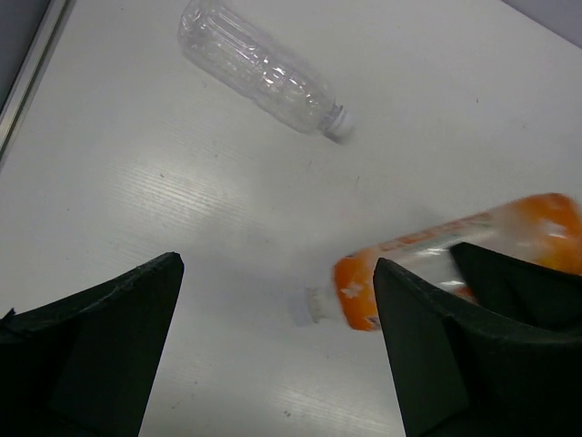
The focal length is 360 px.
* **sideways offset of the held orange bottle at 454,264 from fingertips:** 4.7 in to the right
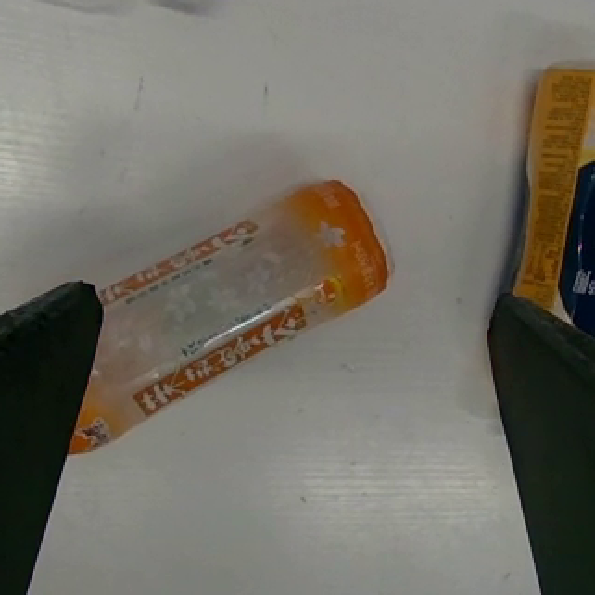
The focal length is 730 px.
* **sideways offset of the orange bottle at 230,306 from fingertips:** 1.3 in to the left
